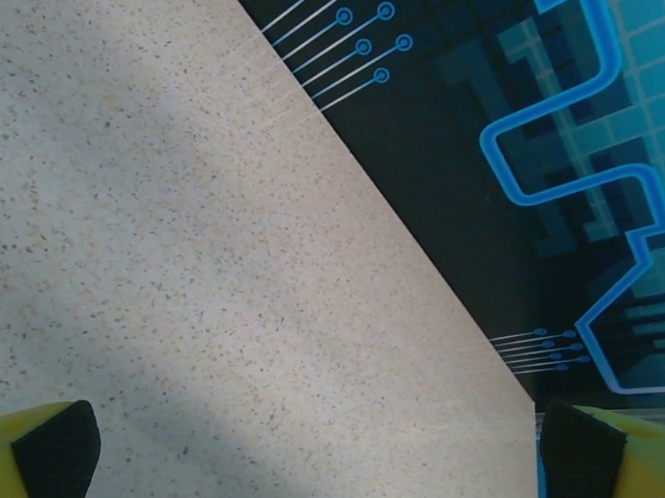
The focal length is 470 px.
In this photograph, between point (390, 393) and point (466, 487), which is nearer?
point (390, 393)

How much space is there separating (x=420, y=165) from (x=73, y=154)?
1.345ft

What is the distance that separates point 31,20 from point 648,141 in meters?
0.58

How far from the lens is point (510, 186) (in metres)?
0.58

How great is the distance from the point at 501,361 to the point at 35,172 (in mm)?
781

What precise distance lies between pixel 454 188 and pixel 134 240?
0.42 meters

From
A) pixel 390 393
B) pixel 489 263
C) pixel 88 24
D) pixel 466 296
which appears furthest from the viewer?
pixel 466 296

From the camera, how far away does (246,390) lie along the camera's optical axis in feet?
1.19

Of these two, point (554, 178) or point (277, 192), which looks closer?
point (277, 192)

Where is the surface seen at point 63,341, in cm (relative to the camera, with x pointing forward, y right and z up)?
(26.3, -15.8, -5.4)

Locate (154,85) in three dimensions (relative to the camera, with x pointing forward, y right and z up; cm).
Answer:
(36.8, -14.3, 13.2)

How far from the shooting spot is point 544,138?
532mm

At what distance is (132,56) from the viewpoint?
358 millimetres

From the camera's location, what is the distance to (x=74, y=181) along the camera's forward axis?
11.58 inches

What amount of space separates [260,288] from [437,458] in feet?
1.12

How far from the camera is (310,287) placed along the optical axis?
1.505ft

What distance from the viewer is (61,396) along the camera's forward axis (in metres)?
0.25

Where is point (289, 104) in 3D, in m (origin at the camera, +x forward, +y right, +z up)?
(0.513, -0.048, 0.160)

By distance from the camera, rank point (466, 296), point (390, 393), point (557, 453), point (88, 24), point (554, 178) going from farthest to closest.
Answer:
1. point (466, 296)
2. point (554, 178)
3. point (390, 393)
4. point (88, 24)
5. point (557, 453)

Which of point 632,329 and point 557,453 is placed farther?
point 632,329

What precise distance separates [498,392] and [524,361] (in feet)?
0.29

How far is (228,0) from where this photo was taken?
474 millimetres

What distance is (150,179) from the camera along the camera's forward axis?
34.2 centimetres
